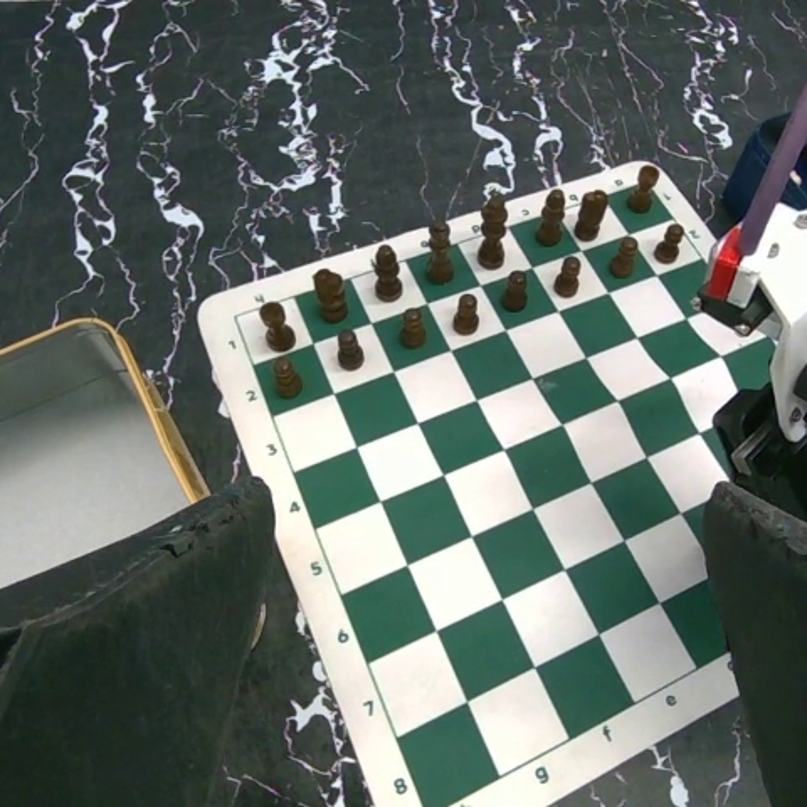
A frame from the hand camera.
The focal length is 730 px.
Prompt: Teleop check — nudging the hand 30 centimeters forward, would it still be short of the board @ (x=488, y=469)? Reply YES or NO.
Response: NO.

